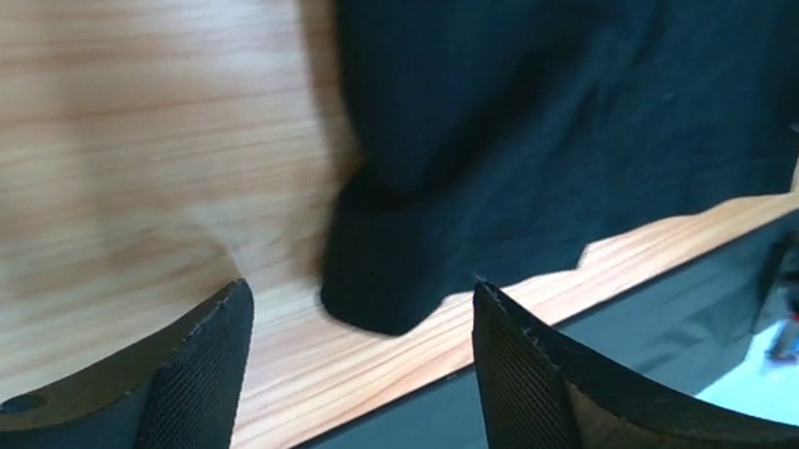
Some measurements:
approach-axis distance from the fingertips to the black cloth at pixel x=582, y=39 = 6.6 cm
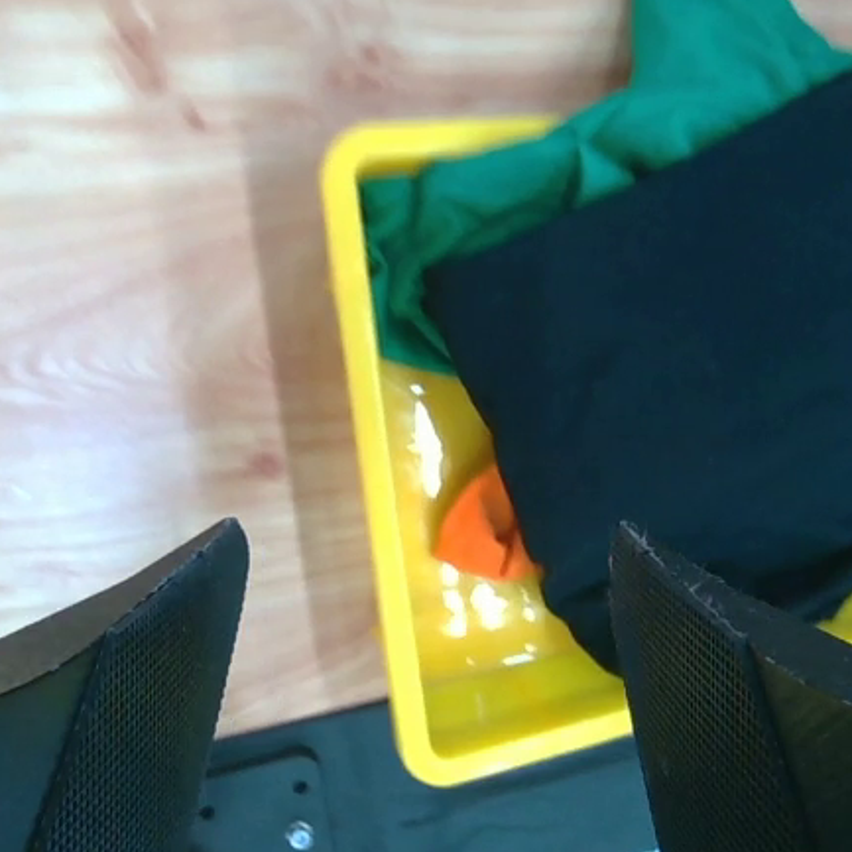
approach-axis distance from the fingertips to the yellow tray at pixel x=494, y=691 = 5.8 cm
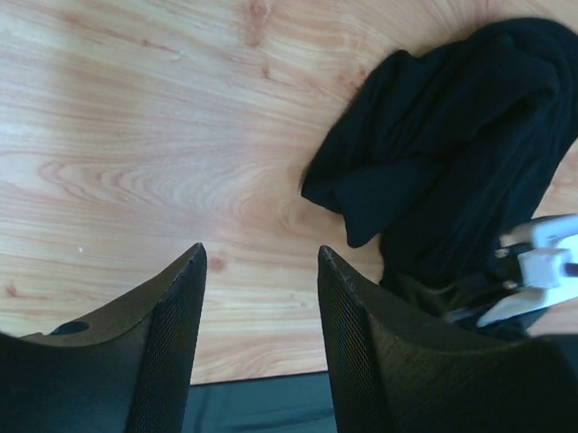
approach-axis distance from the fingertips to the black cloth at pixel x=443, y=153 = 16.1 cm
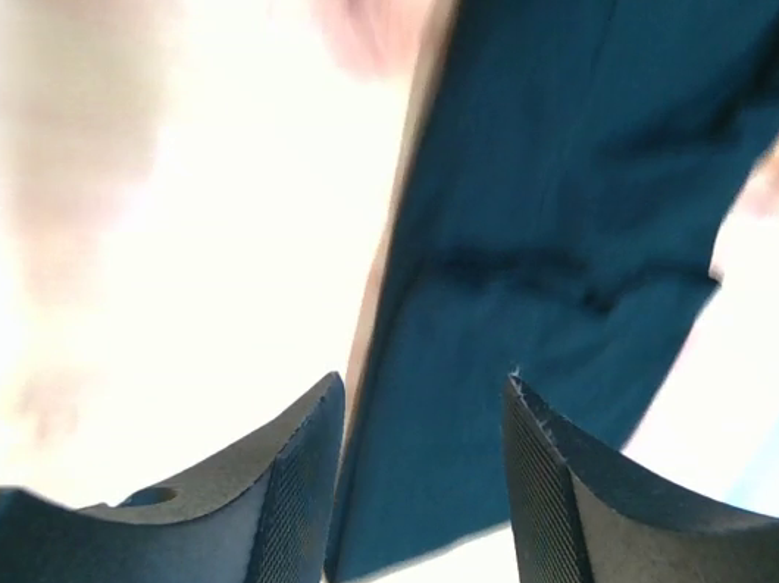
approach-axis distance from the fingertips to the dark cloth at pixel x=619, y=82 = 17.5 cm
